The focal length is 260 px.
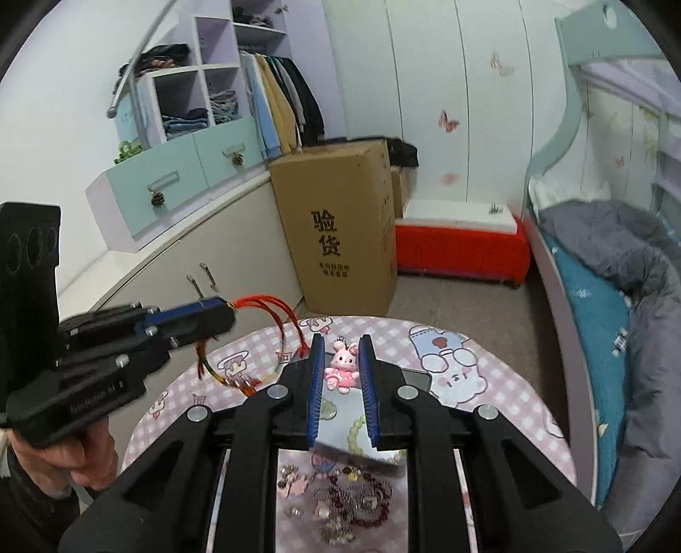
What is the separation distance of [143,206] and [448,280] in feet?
5.05

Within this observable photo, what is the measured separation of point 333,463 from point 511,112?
1.66m

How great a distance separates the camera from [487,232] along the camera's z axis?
1.19m

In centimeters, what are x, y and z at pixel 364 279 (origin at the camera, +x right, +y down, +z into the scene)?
(11.2, 1.0, 119.9)

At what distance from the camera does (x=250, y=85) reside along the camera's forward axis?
0.93 metres

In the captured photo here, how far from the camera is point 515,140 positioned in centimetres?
109.3

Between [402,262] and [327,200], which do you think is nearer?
[327,200]

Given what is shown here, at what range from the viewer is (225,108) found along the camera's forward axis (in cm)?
91.3

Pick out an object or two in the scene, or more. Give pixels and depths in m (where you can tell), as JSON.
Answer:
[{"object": "grey box", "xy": [415, 378], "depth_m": 0.224}, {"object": "checked table", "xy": [502, 408]}, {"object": "pink bunny charm", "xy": [342, 365], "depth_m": 0.120}]

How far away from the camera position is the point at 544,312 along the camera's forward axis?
3.650 feet

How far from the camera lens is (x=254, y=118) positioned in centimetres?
100.7

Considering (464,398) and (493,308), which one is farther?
(493,308)

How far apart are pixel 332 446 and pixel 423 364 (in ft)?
0.54

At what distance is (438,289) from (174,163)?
1.42m

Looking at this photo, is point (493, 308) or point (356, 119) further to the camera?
point (356, 119)

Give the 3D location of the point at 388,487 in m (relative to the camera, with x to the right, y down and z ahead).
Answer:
(0.047, 0.203, 0.190)

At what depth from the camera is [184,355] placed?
29.65 inches

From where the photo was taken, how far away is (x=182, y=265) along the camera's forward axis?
2.398 feet
